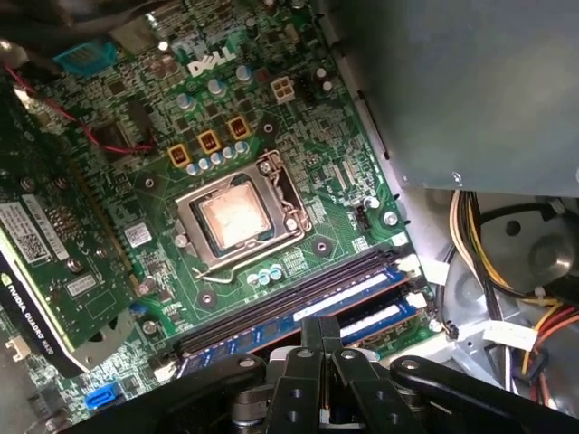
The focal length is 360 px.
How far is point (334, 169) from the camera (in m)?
0.206
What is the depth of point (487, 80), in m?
0.099
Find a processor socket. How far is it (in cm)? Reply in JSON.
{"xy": [246, 216], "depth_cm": 20.3}
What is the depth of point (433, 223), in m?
0.220
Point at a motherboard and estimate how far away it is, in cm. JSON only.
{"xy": [197, 180], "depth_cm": 20.4}
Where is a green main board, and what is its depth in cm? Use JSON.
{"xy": [317, 133], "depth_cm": 20.3}
